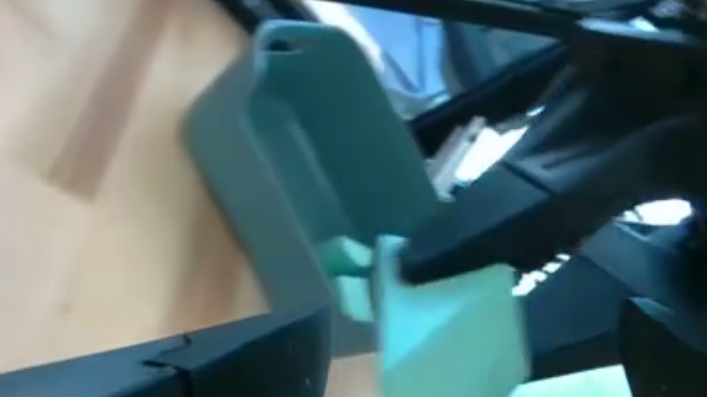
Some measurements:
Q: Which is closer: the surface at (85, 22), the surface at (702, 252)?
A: The surface at (702, 252).
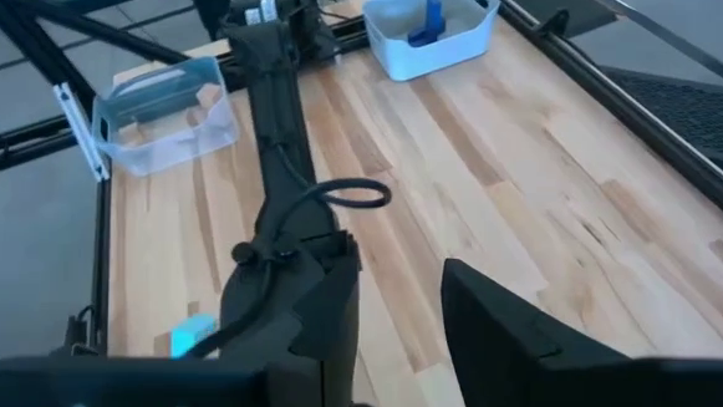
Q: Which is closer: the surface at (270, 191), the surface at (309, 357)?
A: The surface at (309, 357).
